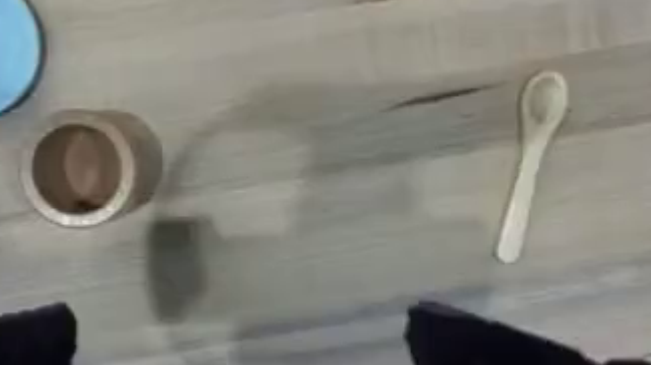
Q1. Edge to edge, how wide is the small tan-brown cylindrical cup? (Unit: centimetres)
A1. 5.6 cm.

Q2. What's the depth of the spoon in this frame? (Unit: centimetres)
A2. 41.8 cm.

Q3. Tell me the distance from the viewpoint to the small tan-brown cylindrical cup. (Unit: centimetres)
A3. 38.0 cm.

